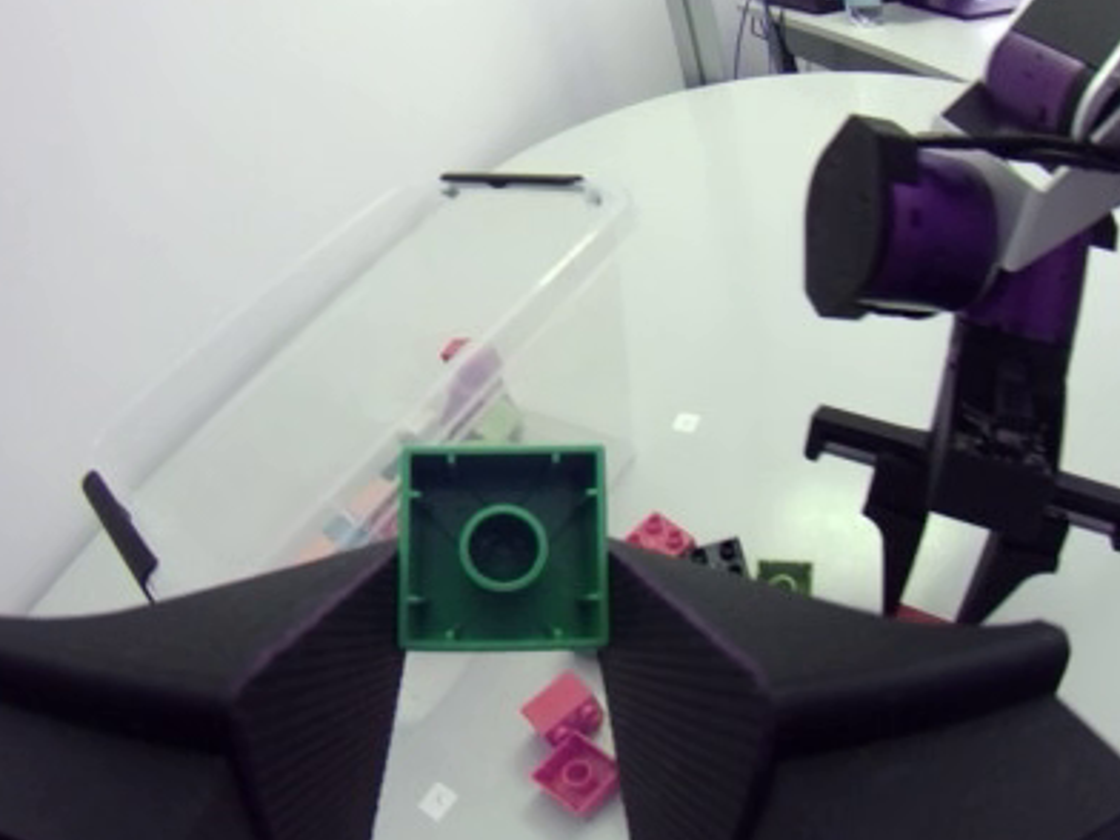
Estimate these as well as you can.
**How wide do my fingers need to spread to hold the green duplo brick at (501,501)? Tell me briefly.**
The green duplo brick at (501,501): about 1.2 in.

